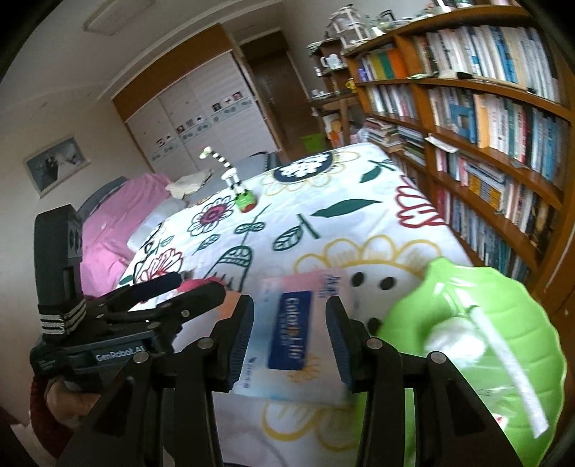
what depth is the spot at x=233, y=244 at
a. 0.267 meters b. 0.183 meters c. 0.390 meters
c. 0.390 meters
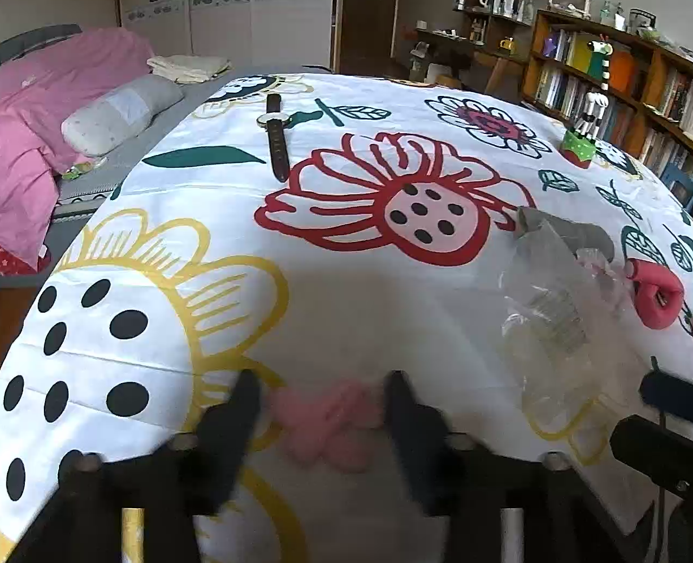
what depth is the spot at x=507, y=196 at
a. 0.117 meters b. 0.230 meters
b. 0.230 meters
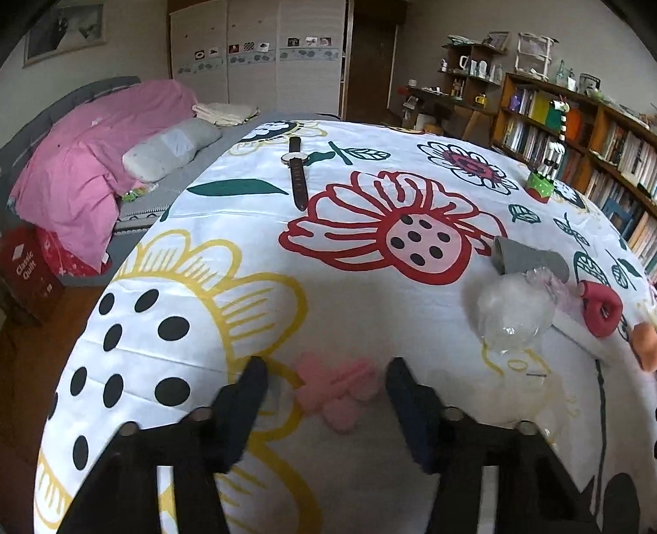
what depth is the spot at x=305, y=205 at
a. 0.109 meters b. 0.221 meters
b. 0.221 meters
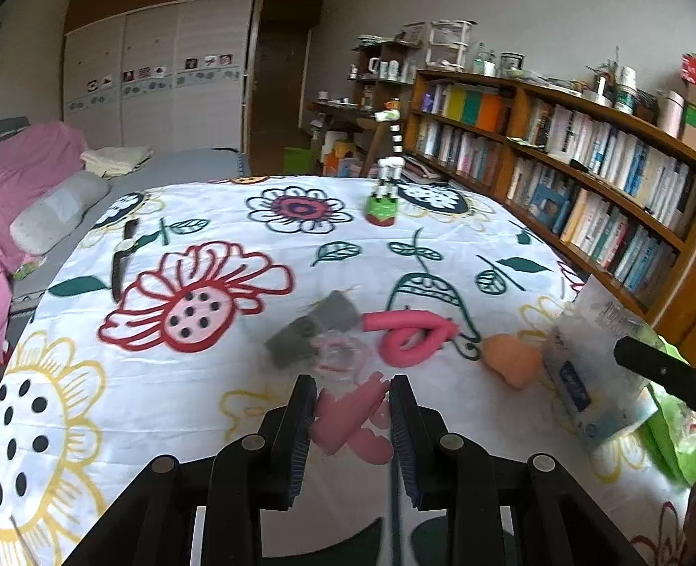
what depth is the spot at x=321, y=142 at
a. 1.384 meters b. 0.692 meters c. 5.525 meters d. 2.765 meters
d. 2.765 meters
